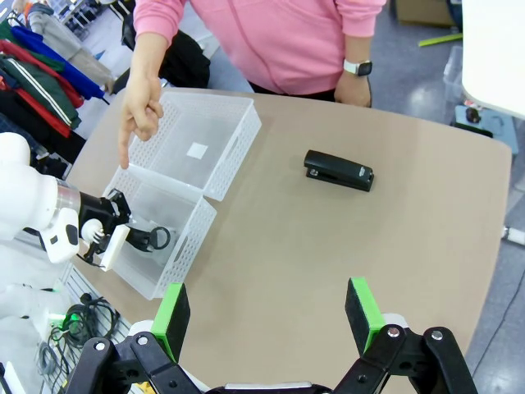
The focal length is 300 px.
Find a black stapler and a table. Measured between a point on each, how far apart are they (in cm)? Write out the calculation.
Black stapler: at (338, 169), depth ≈ 46.7 cm
Table: at (329, 247), depth ≈ 47.1 cm
Offset across the image ≈ 12.7 cm
Depth offset = 47.1 − 46.7 = 0.4 cm
Distance = √(offset across the image² + depth offset²) = √(12.7² + 0.4²) = 12.7 cm
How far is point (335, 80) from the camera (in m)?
0.648
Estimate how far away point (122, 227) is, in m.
0.411
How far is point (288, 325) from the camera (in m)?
0.447
